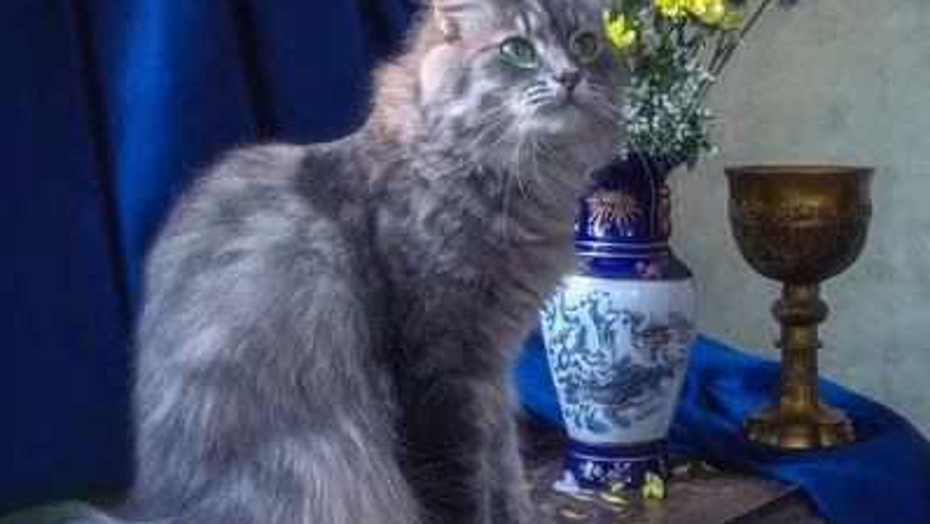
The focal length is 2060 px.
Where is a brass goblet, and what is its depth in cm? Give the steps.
Location: (802, 260)
Opposite edges: (797, 447), (800, 169)
Apparent size = √((800 - 797)² + (447 - 169)²) = 278 px
Real size ≈ 18.6 cm
Depth = focal length · real size / apparent size = 2060 · 18.6 / 278 = 137.8 cm
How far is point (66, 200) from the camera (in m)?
1.297
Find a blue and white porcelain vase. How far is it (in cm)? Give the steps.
Location: (622, 328)
Opposite edges: (611, 483), (632, 153)
Apparent size = √((632 - 611)² + (483 - 153)²) = 331 px
Real size ≈ 20.4 cm
Depth = focal length · real size / apparent size = 2060 · 20.4 / 331 = 127.0 cm
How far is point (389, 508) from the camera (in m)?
1.087
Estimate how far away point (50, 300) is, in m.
1.277
